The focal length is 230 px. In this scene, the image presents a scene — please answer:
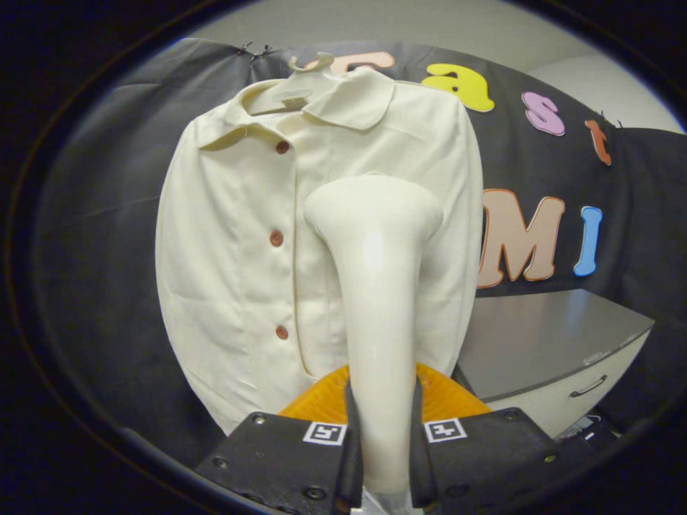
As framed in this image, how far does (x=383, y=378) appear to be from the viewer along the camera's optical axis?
0.097m

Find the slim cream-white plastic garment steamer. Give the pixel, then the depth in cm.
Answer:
[376,286], 11.3 cm

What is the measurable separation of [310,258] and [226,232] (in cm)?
9.7

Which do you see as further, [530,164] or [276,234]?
[530,164]

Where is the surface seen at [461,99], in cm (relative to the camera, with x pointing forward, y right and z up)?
(44.5, 29.2, 51.6)

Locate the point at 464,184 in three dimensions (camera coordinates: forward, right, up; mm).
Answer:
(188, 110, 80)

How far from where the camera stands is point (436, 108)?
0.185m

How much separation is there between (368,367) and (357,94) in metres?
0.264

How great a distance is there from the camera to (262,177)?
205 mm

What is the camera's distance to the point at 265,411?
222 mm

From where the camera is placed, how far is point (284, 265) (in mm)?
204

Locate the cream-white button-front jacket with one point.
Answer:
(245, 236)

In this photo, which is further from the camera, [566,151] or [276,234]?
[566,151]

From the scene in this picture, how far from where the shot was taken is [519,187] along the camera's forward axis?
0.473 meters

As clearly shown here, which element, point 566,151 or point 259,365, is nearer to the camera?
point 259,365

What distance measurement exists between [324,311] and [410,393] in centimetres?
12.2

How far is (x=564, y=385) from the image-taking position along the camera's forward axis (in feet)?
0.490

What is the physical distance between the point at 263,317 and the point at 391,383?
0.154m

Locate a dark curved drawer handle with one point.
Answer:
(587,387)

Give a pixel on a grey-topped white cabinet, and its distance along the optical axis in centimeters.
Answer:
[553,336], 23.8 centimeters

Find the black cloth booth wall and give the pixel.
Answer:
[95,236]

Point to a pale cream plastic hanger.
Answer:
[288, 96]

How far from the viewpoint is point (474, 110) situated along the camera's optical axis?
0.449 m
